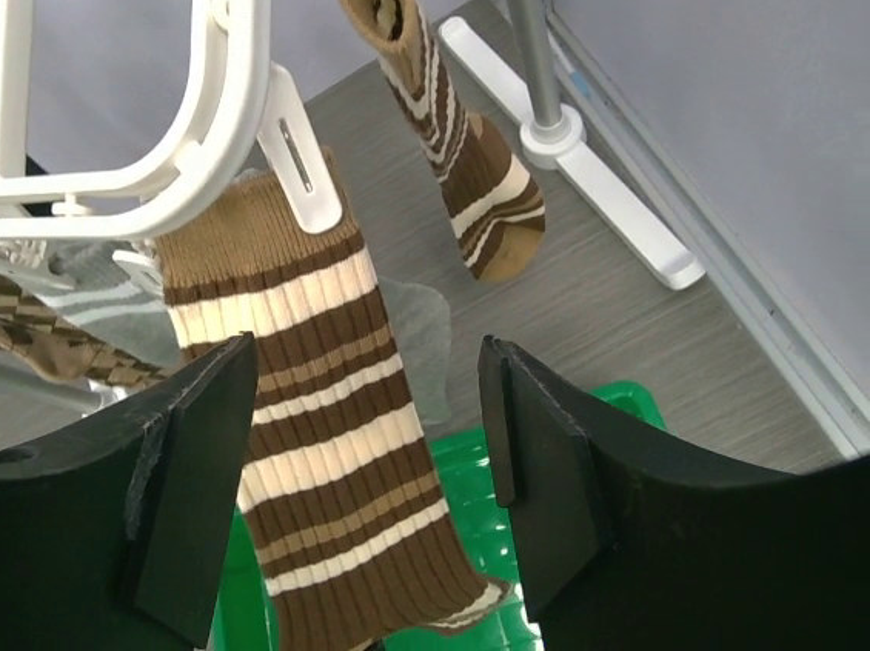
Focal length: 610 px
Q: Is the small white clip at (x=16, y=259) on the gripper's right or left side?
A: Left.
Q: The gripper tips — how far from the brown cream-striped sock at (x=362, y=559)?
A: 116 mm.
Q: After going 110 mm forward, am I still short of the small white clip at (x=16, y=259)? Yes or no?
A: No.
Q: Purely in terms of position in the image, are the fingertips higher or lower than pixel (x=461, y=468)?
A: Higher.
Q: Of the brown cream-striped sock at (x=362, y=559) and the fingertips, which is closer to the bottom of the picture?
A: The brown cream-striped sock at (x=362, y=559).
